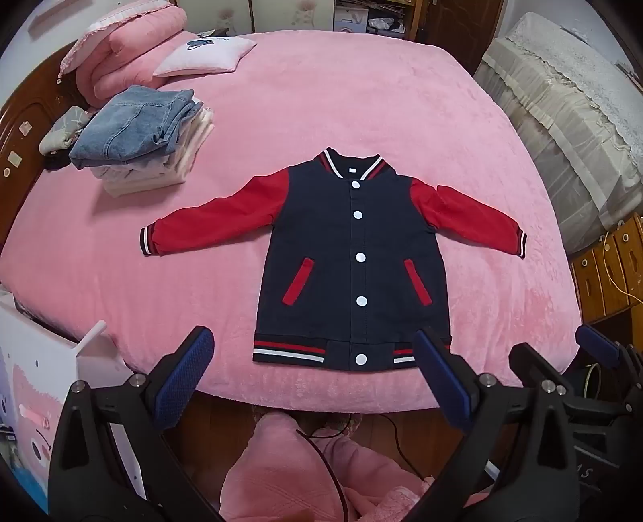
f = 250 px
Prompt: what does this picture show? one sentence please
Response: a varsity-style jacket is laid out flat on a bed, with a stack of folded clothes and some bedding nearby and two gripper arms at the bottom edge.

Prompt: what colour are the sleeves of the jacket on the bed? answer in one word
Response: red

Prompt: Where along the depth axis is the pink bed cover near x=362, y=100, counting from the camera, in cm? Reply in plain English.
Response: The depth is 79.1 cm.

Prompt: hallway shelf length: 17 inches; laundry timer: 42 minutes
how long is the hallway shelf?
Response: the hallway shelf is 17 inches long.

